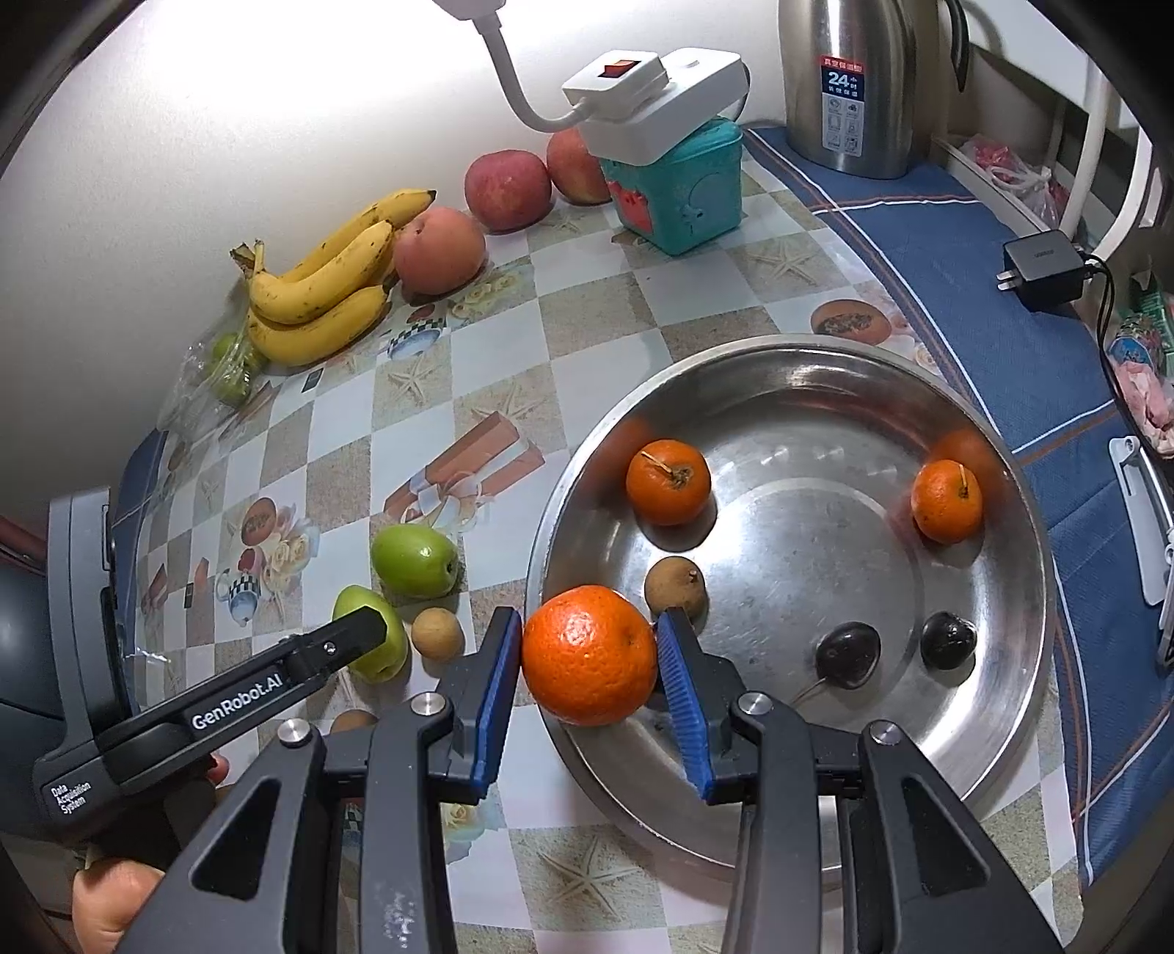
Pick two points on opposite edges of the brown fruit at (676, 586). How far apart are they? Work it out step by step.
Actual size ≈ 2.5 cm
Edge pixels: (644, 585), (705, 588)
Size in the image = √((705 - 644)² + (588 - 585)²) = 61 px
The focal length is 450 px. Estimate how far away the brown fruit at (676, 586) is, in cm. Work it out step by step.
Distance from the camera = focal length · actual size / size in the image = 450 · 2.5 / 61 = 18.4 cm
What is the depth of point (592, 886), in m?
0.15
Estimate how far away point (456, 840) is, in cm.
17.5
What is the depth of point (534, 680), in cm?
11.2
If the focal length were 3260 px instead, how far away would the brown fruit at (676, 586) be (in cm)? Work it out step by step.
Distance from the camera = focal length · actual size / size in the image = 3260 · 2.5 / 61 = 133.6 cm
